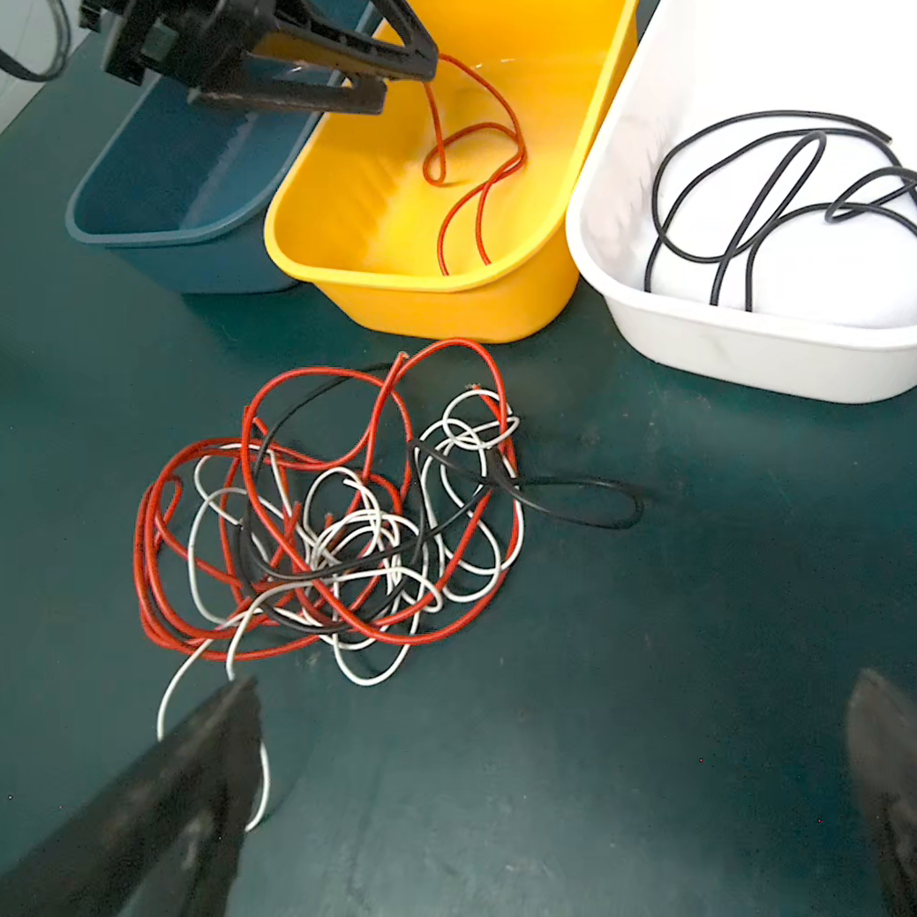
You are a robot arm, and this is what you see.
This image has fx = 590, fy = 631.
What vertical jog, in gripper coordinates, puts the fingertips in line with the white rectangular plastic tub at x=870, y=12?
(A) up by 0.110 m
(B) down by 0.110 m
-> (A)
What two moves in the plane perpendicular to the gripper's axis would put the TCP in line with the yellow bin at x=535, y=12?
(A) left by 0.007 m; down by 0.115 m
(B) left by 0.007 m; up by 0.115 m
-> (B)
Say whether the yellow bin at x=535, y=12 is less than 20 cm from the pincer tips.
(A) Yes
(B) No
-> (B)
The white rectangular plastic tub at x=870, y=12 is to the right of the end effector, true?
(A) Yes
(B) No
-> (A)
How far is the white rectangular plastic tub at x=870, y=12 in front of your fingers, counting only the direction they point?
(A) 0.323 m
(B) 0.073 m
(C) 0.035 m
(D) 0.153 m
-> (A)
